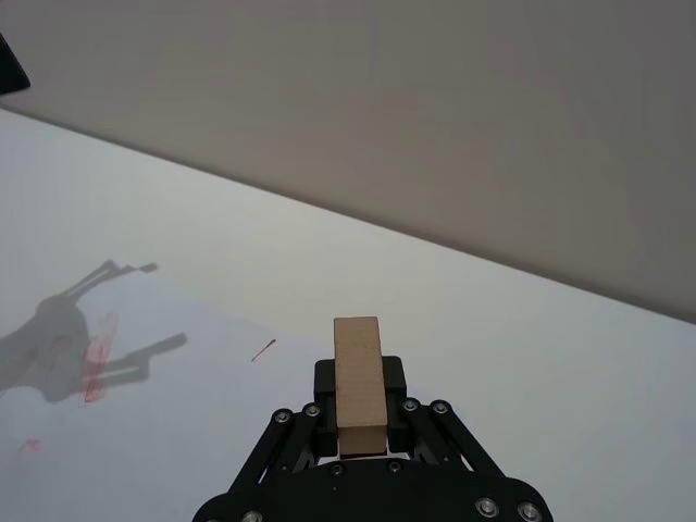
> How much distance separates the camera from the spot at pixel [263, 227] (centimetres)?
35.5cm
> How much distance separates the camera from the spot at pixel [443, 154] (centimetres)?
30.6cm
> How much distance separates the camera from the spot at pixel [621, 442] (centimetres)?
23.2cm
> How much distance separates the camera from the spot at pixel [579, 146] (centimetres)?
25.9cm
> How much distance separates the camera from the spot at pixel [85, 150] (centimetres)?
43.7cm
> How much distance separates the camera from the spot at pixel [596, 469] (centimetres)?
22.2cm
